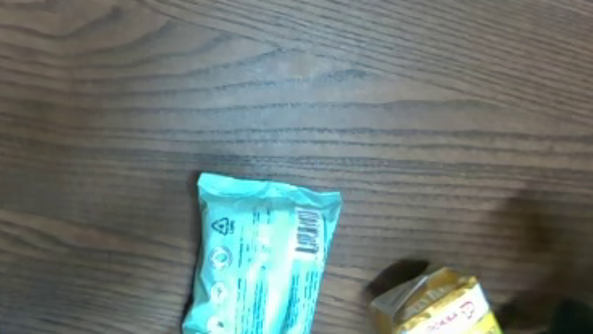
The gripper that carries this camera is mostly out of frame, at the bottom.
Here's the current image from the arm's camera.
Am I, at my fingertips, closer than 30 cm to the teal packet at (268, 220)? yes
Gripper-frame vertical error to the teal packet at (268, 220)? down by 9.2 cm
